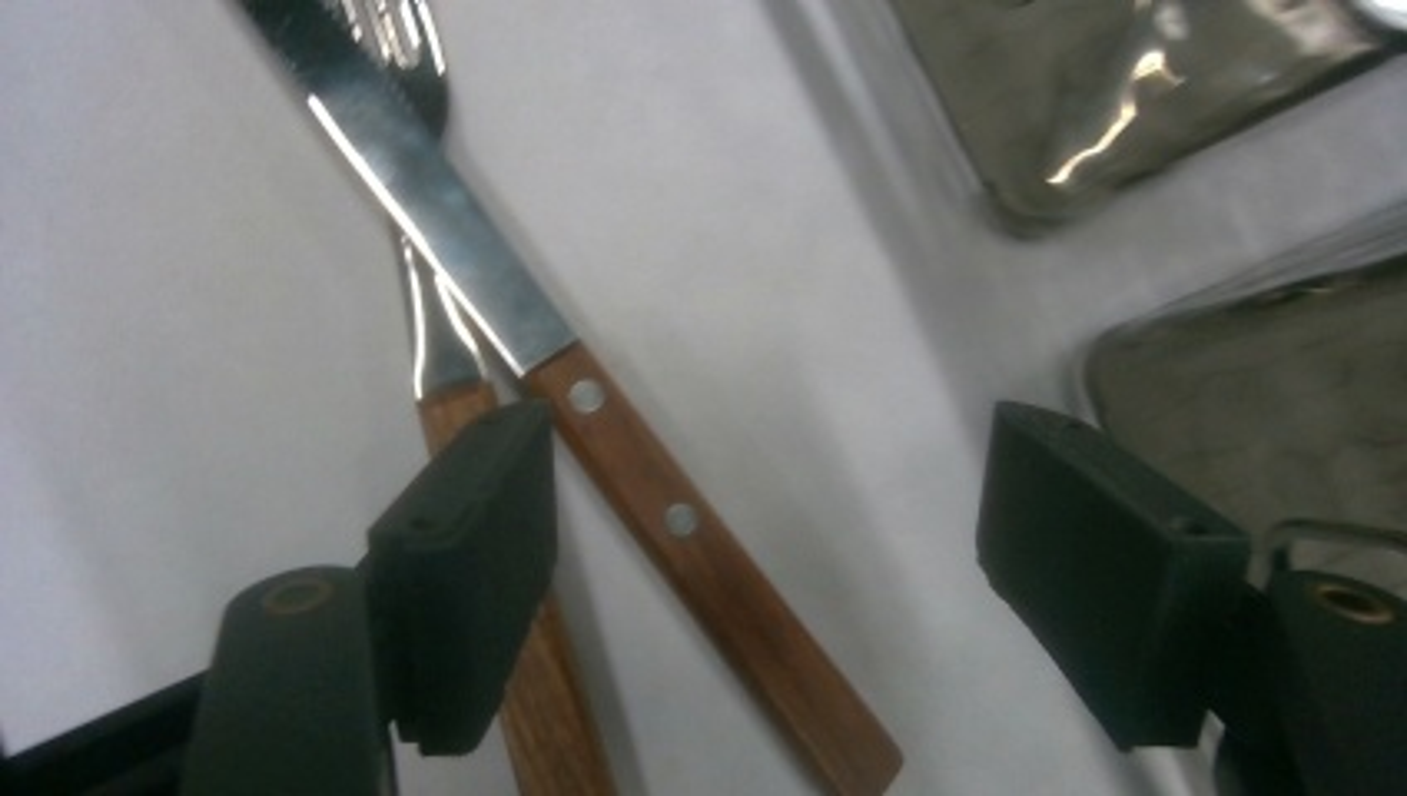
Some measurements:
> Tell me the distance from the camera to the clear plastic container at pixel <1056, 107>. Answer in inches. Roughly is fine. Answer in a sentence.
The camera is separated from the clear plastic container at pixel <1056, 107> by 5 inches.
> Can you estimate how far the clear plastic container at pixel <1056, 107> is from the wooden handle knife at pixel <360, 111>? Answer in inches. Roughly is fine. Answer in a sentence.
Taking depth into account, the wooden handle knife at pixel <360, 111> and the clear plastic container at pixel <1056, 107> are 5 inches apart.
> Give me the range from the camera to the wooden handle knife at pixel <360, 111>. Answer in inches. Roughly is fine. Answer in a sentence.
The image puts the wooden handle knife at pixel <360, 111> at a depth of 5 inches.
